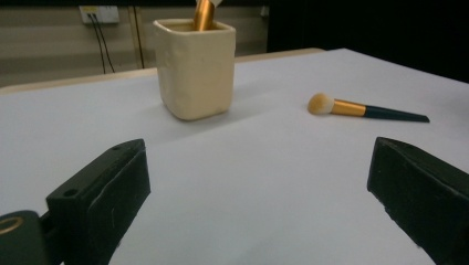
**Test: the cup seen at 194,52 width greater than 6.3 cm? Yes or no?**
yes

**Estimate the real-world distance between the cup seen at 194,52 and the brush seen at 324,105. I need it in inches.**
approx. 7.6 in

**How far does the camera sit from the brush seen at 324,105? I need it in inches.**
approx. 13.2 in

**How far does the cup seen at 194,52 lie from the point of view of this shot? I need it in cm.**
approx. 25.7 cm

